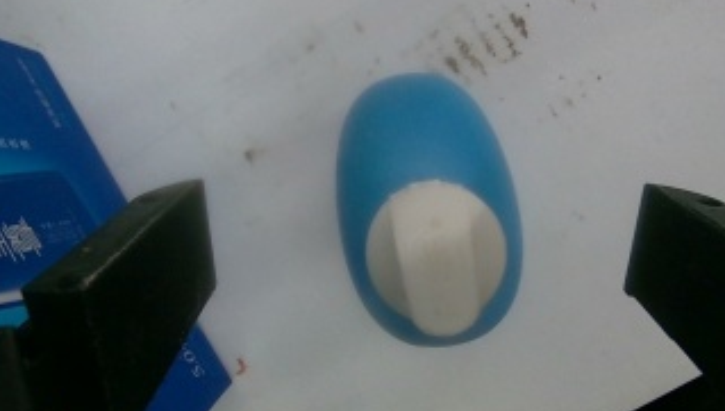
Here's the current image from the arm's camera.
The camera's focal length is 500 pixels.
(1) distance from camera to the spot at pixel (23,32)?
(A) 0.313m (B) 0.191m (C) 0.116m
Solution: A
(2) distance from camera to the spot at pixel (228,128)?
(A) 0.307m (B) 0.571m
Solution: A
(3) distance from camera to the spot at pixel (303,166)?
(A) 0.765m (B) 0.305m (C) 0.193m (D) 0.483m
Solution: B
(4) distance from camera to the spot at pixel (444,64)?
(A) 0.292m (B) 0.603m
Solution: A
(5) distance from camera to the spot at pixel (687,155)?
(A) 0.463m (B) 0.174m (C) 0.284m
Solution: C
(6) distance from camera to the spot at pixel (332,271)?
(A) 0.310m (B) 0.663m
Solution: A
